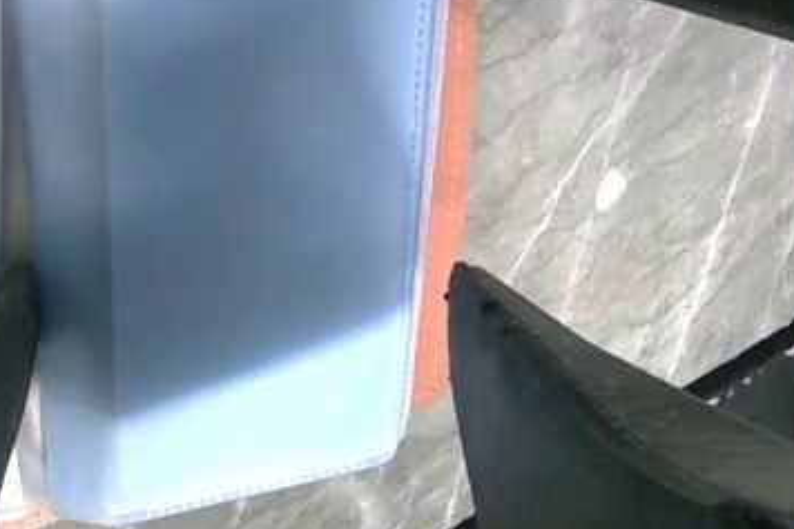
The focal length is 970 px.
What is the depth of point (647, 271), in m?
0.237
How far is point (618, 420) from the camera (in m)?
0.086
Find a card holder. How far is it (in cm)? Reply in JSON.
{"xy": [228, 61], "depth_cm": 14.0}
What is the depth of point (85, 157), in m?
0.137
